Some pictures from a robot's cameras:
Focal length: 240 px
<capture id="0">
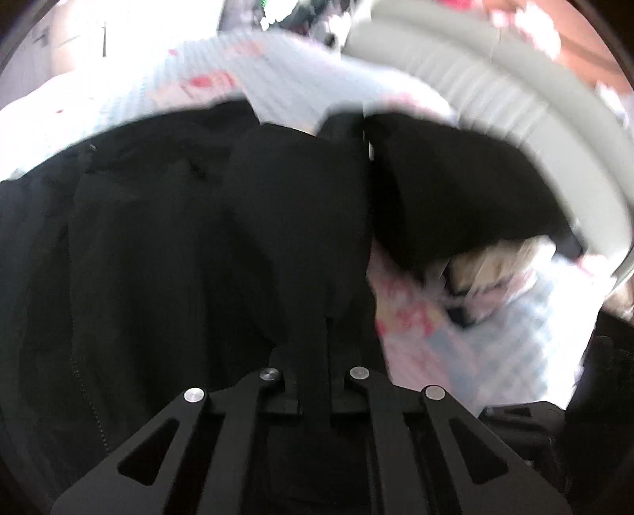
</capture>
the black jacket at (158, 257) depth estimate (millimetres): 164
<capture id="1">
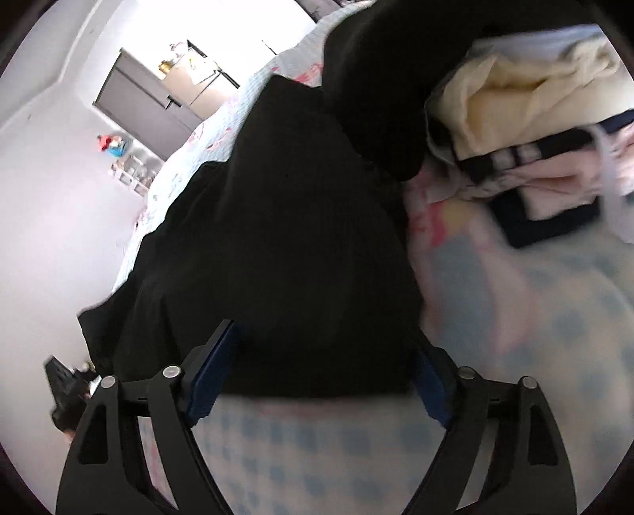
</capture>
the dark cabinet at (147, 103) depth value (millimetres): 1836
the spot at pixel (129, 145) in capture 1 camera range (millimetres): 2096
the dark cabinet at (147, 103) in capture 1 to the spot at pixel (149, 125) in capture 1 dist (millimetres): 298
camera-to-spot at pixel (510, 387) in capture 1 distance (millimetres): 60
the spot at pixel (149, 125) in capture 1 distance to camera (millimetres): 2059
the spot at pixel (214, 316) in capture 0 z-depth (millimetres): 154
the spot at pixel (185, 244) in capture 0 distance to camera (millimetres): 171
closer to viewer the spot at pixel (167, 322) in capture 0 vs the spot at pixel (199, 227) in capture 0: spot at pixel (167, 322) in capture 0
